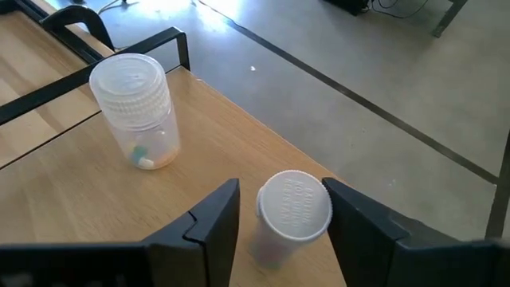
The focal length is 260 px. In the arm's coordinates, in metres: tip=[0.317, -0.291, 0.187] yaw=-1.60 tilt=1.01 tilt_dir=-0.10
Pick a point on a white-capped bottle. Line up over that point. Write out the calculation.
White-capped bottle: pixel (294, 206)
Where the gripper would land: (285, 187)
Offset right in the picture ≈ -0.001 m
Offset up in the picture ≈ -0.014 m
Picture right, in the arm's axes = (cos(yaw), sin(yaw)) = (cos(-1.60), sin(-1.60)) = (-0.029, -1.000)
Picture up, in the arm's axes = (-sin(yaw), cos(yaw)) = (1.000, -0.029)
Move = offset right * picture right + offset up * picture up = -0.001 * (-0.029, -1.000) + (-0.014) * (1.000, -0.029) = (-0.014, 0.001) m
Goal = tip + move = (0.317, -0.291) + (-0.014, 0.001) = (0.303, -0.290) m
Distance to move = sqrt((-0.014)^2 + 0.001^2) = 0.014 m
Already lined up (within 0.02 m)? 0.014 < 0.02, so yes
